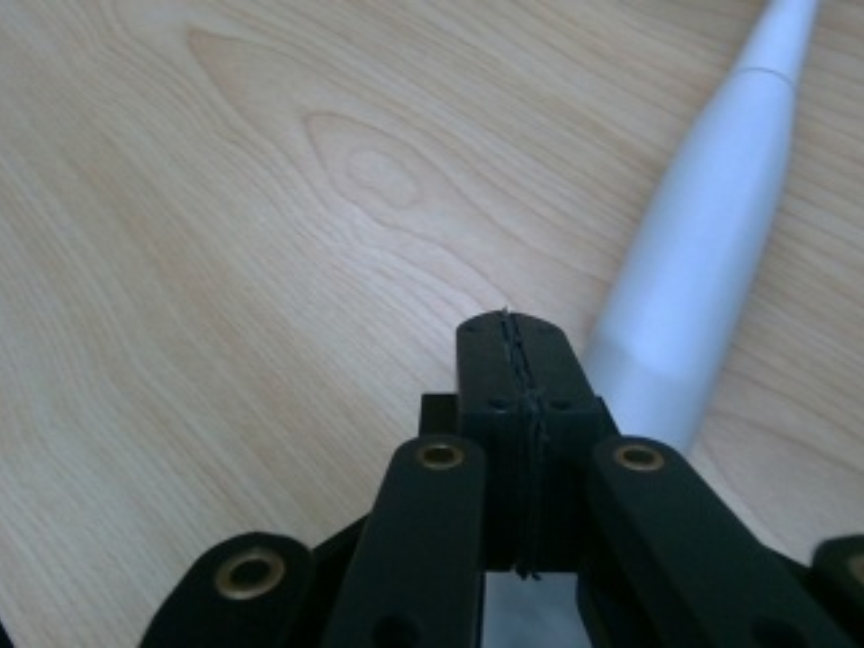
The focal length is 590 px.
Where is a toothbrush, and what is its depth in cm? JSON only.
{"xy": [665, 328], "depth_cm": 10.1}
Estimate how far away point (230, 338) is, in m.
0.14
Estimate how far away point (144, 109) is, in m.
0.17
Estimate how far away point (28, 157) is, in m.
0.17
